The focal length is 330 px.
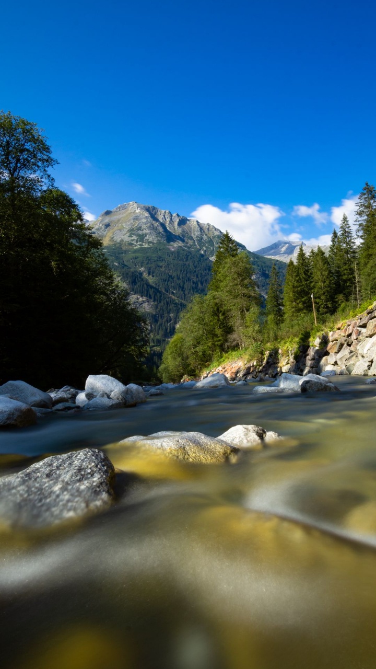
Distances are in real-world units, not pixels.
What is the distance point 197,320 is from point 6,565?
147 ft

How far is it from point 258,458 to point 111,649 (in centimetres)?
290

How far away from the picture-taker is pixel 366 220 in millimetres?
56281

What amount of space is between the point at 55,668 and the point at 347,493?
2.56 metres

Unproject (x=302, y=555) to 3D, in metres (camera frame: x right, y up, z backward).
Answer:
(0.70, -1.36, -2.01)

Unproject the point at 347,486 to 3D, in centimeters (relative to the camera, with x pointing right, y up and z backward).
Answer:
(151, -144, -309)

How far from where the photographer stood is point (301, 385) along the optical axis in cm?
1199

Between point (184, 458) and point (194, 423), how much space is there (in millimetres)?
3567

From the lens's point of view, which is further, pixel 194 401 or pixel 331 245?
pixel 331 245

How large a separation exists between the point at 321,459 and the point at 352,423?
2443 mm

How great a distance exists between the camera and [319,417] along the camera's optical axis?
269 inches

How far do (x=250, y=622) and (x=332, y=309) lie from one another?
62372 millimetres

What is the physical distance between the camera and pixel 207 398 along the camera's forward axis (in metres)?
13.3

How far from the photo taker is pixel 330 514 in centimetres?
253

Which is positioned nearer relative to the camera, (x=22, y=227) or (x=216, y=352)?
(x=22, y=227)

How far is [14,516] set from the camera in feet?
8.38

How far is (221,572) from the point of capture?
192 cm

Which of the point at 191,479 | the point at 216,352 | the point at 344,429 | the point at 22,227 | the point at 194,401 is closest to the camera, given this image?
the point at 191,479

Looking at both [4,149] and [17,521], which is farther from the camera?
[4,149]

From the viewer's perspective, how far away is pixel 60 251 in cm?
1747

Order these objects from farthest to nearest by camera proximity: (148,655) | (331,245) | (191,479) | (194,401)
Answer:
(331,245) → (194,401) → (191,479) → (148,655)

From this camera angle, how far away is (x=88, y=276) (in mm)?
21797

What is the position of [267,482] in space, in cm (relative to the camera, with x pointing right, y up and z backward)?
(79, -149, -327)
